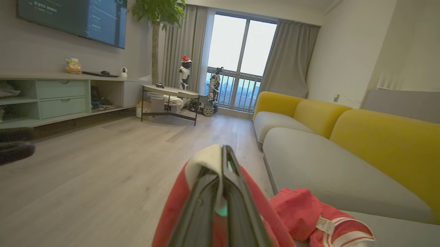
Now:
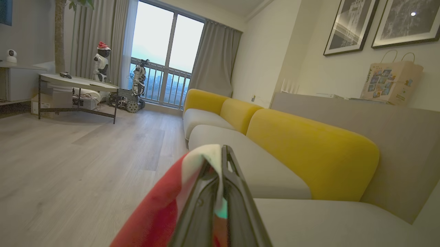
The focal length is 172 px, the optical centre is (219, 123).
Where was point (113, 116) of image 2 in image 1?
[194, 119]
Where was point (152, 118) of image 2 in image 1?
[224, 121]
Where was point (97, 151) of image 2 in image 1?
[184, 148]
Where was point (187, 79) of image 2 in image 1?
[258, 83]
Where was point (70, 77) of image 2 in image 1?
[163, 86]
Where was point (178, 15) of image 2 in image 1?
[251, 21]
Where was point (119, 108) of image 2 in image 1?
[197, 112]
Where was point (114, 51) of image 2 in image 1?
[194, 63]
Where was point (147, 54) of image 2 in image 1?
[221, 62]
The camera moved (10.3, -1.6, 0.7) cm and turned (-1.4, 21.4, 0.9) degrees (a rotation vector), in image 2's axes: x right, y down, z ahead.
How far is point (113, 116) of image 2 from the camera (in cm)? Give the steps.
In image 1: (194, 119)
Lens distortion: small
Corrected for the turn = (194, 119) rotated by (1.4, -21.4, -0.9) degrees = (121, 115)
Parallax in x = 121 - 113 = 8 px, too small to triangulate
Depth ~ 220.9 cm
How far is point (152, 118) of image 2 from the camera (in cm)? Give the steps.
In image 1: (224, 121)
Lens distortion: small
Corrected for the turn = (224, 121) rotated by (1.4, -21.4, -0.9) degrees = (157, 117)
Parallax in x = 157 - 152 = 5 px, too small to triangulate
Depth ~ 296.8 cm
